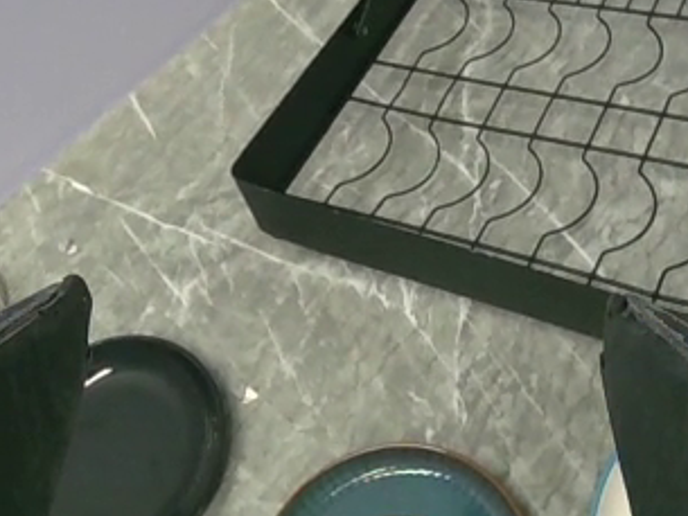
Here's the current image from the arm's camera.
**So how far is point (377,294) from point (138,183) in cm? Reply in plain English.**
~22.0 centimetres

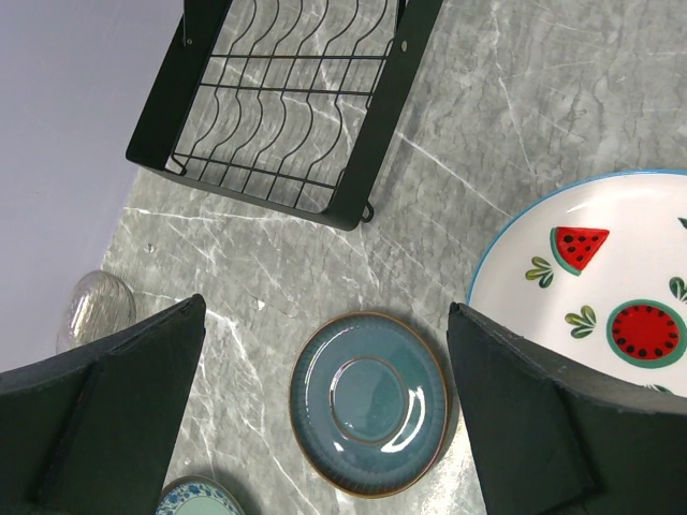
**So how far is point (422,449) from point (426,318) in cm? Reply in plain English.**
~9.8 centimetres

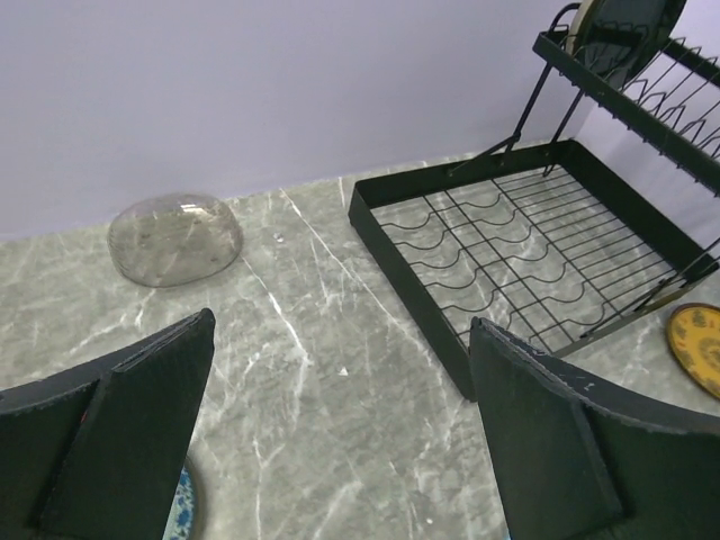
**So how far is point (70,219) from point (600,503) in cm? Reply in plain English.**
~59.6 centimetres

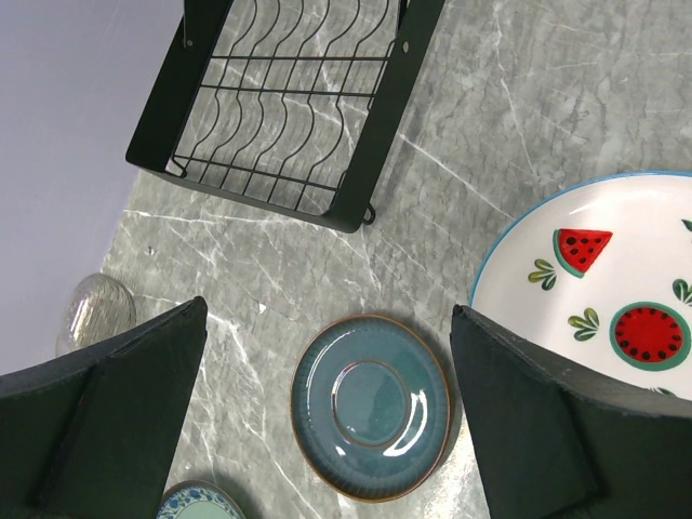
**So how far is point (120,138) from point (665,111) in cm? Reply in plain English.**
~57.6 centimetres

